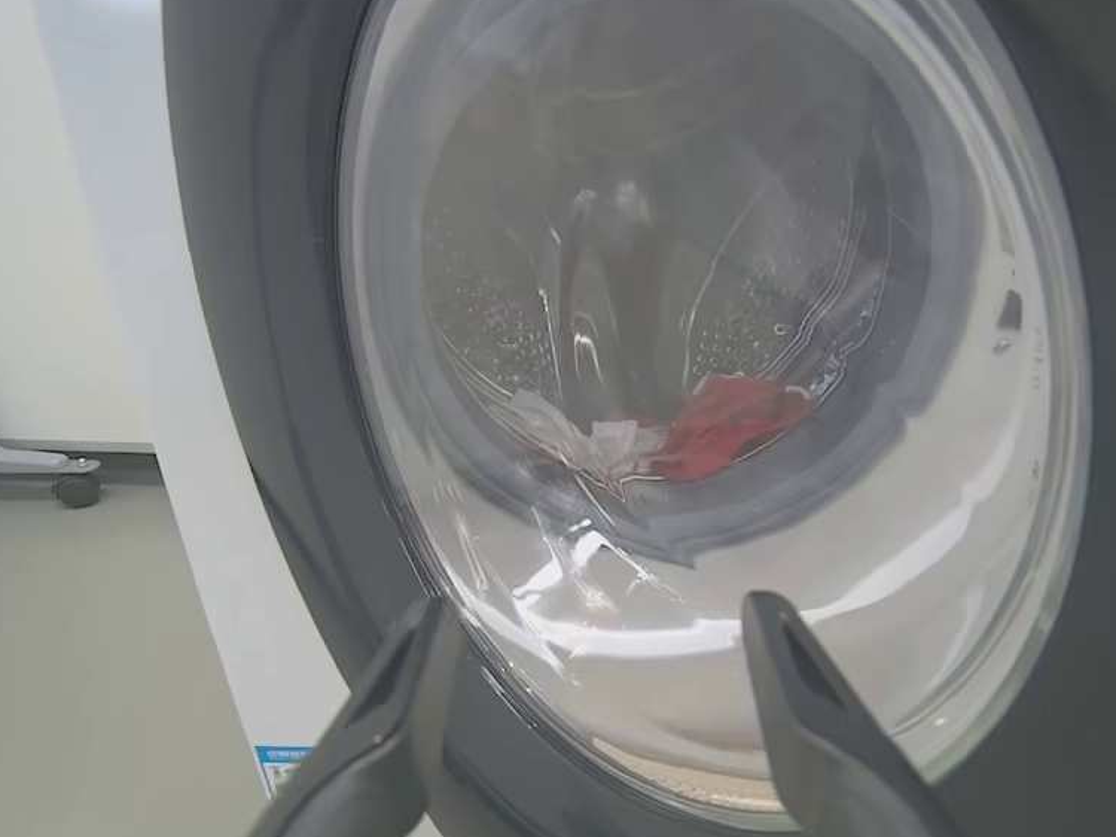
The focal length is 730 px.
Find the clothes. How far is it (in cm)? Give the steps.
Pixel: (729, 422)
Opposite edges: (652, 461), (776, 384)
Size in the image = √((776 - 652)² + (461 - 384)²) = 146 px
Real size ≈ 8.8 cm
Distance = focal length × real size / size in the image = 730 × 8.8 / 146 = 44.0 cm
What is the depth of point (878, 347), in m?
0.398
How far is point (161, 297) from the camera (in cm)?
34.7
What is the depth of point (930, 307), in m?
0.376
